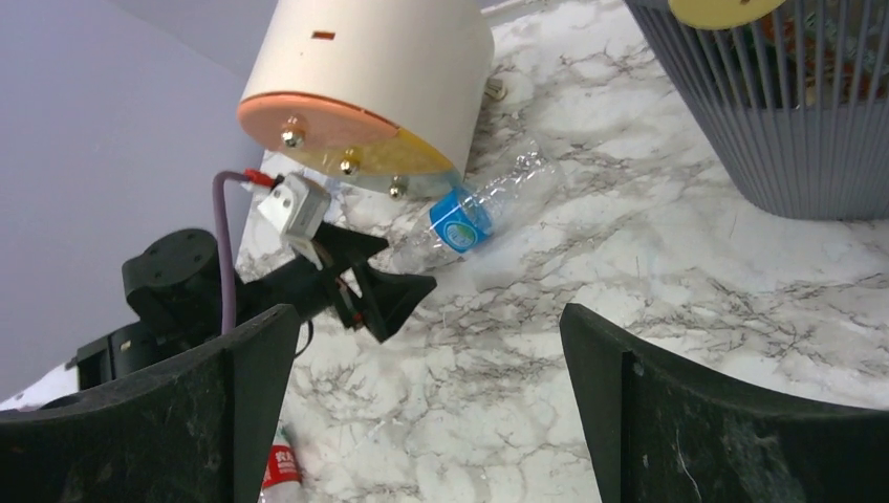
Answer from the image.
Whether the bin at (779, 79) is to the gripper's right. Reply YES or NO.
YES

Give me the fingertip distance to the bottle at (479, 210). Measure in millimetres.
357 millimetres

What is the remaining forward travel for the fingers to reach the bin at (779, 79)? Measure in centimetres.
8.7 centimetres

